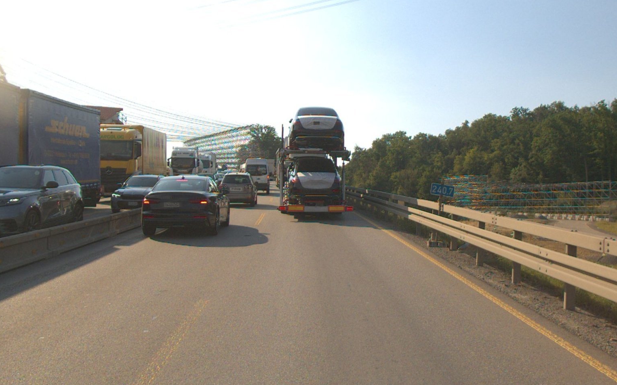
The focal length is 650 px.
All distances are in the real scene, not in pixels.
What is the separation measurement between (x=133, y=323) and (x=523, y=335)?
3.96 metres

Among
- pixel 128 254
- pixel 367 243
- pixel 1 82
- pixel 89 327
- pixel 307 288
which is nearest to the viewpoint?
pixel 89 327

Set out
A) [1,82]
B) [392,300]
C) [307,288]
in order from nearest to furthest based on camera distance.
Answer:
[392,300], [307,288], [1,82]

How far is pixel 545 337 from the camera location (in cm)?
632

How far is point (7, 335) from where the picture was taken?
20.7 ft

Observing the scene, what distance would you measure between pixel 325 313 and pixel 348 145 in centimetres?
1535

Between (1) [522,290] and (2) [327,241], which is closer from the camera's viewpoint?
(1) [522,290]

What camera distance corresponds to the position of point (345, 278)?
9879mm

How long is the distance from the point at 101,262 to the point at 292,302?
4.82 meters

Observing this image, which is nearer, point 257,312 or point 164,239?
point 257,312

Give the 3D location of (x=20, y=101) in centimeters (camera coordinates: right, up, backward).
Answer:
(-877, 265, -2005)

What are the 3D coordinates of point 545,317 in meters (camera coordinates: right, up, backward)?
(2.67, -1.35, -7.32)

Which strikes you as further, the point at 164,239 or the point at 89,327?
the point at 164,239

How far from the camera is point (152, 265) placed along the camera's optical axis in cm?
1106

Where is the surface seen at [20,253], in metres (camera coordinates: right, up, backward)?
(-4.69, -0.95, -10.81)

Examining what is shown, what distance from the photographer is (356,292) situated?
8657 mm

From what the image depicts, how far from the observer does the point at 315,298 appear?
8254mm

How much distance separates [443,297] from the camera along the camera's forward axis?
8447 mm

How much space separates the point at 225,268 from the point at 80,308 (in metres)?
3.58

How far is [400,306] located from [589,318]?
7.08 ft

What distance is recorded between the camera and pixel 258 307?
7.73 metres

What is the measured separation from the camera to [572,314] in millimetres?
7559

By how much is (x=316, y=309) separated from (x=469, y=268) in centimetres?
474
